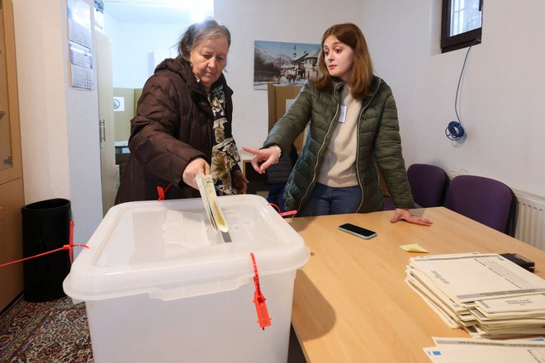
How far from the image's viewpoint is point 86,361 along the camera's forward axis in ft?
5.76

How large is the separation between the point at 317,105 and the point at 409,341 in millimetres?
1099

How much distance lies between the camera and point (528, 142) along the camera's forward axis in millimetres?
2076

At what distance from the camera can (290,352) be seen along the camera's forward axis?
3.43ft

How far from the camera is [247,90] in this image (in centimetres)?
398

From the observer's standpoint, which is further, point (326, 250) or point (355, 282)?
point (326, 250)

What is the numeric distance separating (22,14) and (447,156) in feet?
9.84

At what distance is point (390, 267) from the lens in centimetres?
109

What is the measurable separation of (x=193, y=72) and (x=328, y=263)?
0.82m

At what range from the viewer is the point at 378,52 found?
149 inches

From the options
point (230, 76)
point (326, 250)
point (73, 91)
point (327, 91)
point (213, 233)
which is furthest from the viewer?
point (230, 76)

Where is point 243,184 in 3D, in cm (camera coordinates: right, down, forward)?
(-13, 1, 159)

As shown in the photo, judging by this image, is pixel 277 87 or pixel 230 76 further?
pixel 230 76

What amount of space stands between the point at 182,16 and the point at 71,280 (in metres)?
6.11

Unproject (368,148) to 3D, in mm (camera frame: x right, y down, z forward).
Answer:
(430, -150, 1637)

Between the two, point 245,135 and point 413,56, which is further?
point 245,135

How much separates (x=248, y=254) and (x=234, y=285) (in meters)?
0.06

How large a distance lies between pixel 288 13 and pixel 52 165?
9.24 feet

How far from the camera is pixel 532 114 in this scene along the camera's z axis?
6.72ft

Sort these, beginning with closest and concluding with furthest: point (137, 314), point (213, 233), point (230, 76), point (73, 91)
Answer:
point (137, 314)
point (213, 233)
point (73, 91)
point (230, 76)

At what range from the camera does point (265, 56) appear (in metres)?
3.94

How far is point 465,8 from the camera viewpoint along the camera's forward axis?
2674mm

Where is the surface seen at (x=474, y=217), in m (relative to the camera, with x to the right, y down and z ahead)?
(1.26, 0.22, 2.28)
